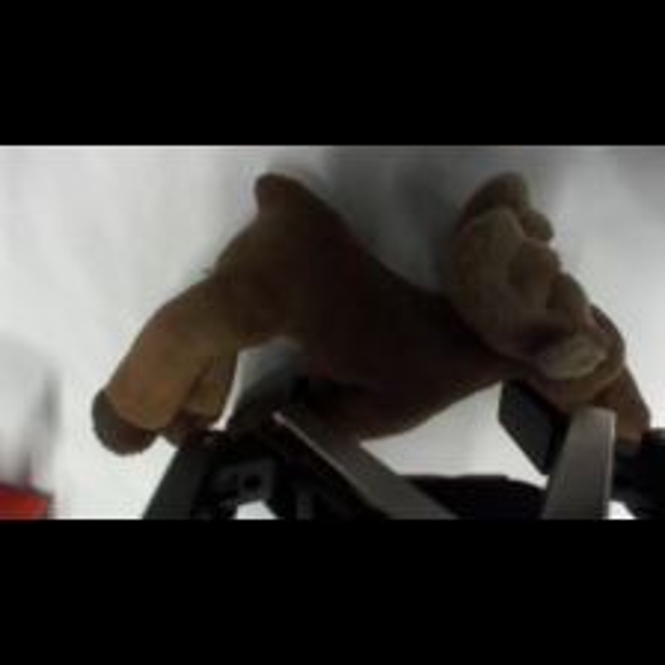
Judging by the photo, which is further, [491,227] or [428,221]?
[428,221]

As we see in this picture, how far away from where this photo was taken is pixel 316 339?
125mm

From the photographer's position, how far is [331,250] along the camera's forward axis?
0.124 m

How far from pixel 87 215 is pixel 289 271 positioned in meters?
0.102

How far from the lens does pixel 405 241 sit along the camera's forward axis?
0.536ft

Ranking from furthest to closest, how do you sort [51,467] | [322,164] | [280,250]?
[51,467] → [322,164] → [280,250]

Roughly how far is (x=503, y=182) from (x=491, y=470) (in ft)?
0.490

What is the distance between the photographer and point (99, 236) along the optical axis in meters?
0.156

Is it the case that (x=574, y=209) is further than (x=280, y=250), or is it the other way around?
(x=574, y=209)

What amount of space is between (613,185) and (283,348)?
167mm

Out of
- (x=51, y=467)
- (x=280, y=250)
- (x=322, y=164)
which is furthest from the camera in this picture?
(x=51, y=467)

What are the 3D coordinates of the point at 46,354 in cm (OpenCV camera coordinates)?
(-13.6, 0.8, 16.9)

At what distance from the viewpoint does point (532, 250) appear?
0.127 metres

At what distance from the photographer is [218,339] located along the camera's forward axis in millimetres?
119

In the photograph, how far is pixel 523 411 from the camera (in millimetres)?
127

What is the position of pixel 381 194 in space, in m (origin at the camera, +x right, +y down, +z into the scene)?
(0.021, -0.063, 0.157)

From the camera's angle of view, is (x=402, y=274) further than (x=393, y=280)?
Yes

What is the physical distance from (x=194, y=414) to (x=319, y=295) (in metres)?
0.081

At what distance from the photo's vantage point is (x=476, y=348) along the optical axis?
13.7cm

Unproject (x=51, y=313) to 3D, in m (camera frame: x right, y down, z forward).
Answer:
(-0.129, -0.011, 0.164)

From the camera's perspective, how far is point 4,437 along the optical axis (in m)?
0.179

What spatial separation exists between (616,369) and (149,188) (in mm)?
203

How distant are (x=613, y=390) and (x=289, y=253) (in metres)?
0.144
